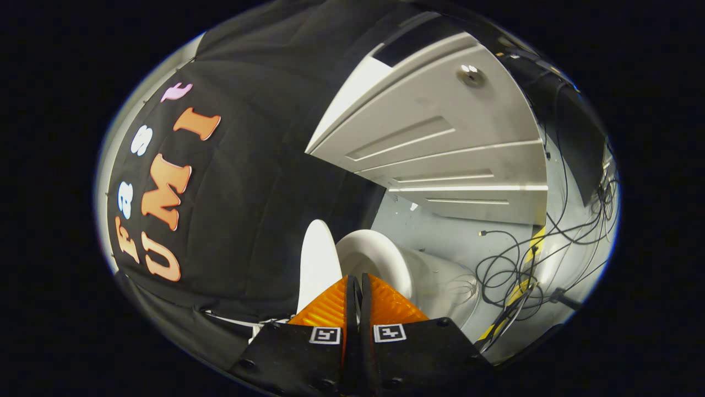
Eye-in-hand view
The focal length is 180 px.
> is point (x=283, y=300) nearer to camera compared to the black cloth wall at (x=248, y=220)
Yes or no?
No
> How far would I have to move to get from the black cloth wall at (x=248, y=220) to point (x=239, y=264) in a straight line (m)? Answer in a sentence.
The estimated distance from point (x=239, y=264) to the black cloth wall at (x=248, y=220) is 0.338 m.
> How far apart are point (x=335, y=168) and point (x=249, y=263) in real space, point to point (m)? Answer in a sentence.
The actual distance between point (x=335, y=168) and point (x=249, y=263) is close to 0.870 m.
